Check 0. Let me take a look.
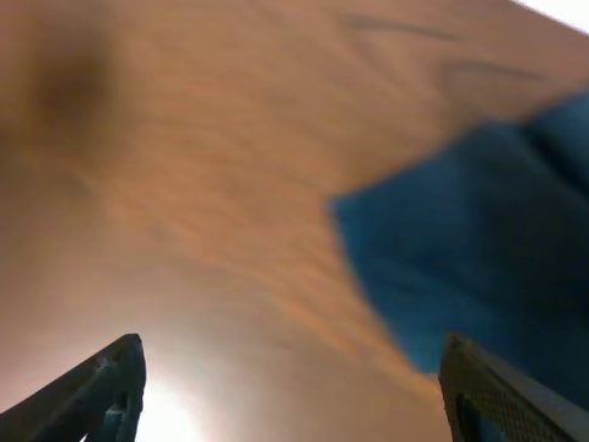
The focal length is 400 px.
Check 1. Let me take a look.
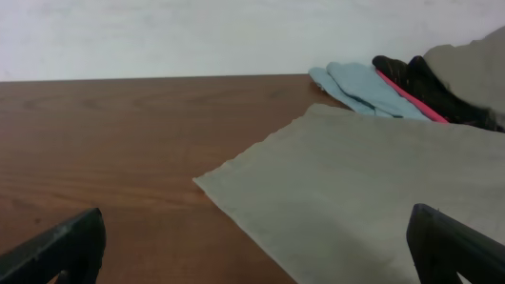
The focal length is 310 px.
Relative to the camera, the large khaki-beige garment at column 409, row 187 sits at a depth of 13in.
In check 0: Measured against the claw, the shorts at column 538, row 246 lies right.
